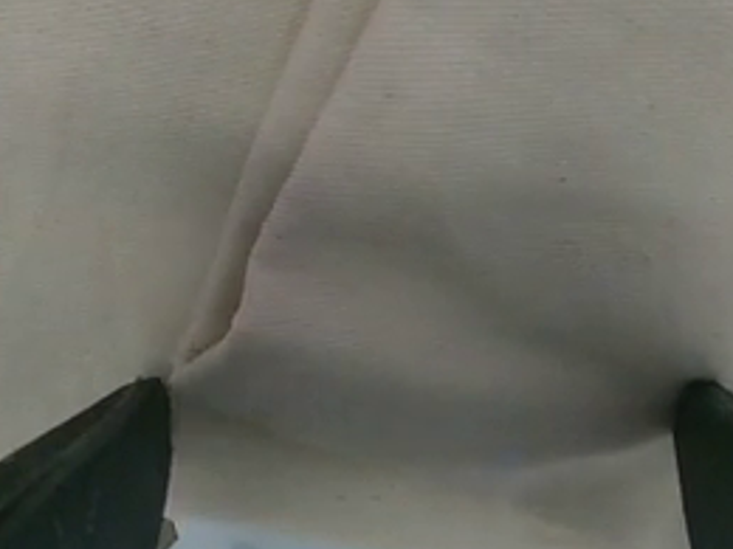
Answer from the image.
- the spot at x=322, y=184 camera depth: 14 cm
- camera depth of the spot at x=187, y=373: 16 cm
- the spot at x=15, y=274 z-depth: 15 cm
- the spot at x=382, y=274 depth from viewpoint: 15 cm
